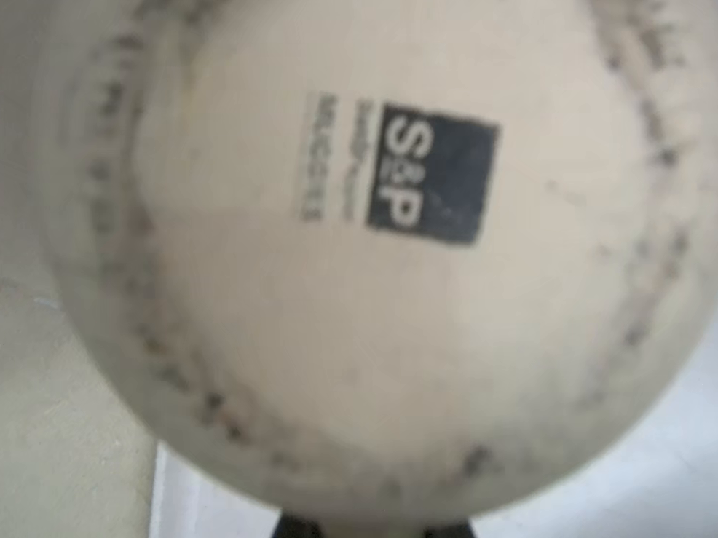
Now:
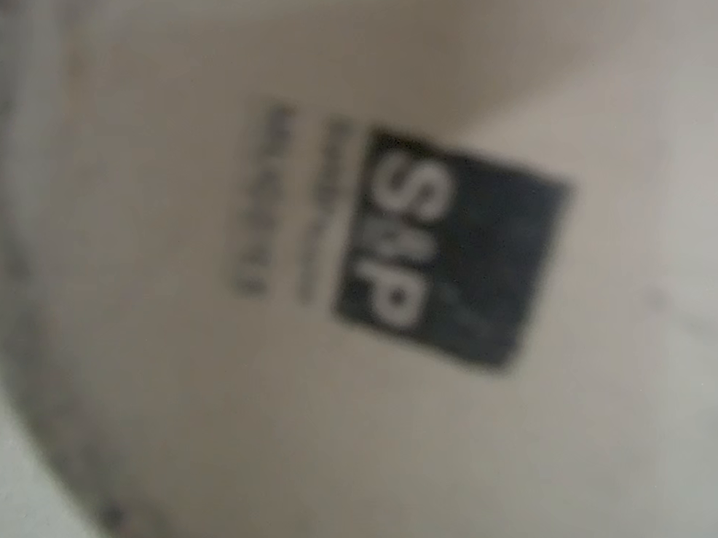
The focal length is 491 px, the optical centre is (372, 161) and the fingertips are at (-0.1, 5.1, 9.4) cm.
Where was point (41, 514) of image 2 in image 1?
[27, 474]
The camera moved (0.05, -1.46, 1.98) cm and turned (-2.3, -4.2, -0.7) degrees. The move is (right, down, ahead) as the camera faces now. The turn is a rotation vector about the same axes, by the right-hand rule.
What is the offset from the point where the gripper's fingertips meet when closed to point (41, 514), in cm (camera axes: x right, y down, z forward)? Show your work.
Match in image 1: (27, 474)
Lens distortion: small
Corrected for the turn = (27, 474) rotated by (2.3, 4.2, 0.7) degrees = (82, 430)
Parallax in y = 430 - 514 = -84 px
Pixels from centre = 430 - 161 = 269 px
Depth = (focal length · move down - pixels from centre · move ahead) / parallax = (491 · (-1.46) - 269 · 1.98) / (-84) = (-716.86 - 532.62) / (-84) = -1249.48 / (-84) = 14.9 cm
Right of the camera ≈ -10.0 cm
Down from the camera ≈ 10.1 cm
Offset = (right, down, depth) - fingertips = (-10.0, 10.1, 14.9) - (-0.1, 5.1, 9.4) = (-9.9, 5.0, 5.5) cm
Would closing now pinch that exact spot? no
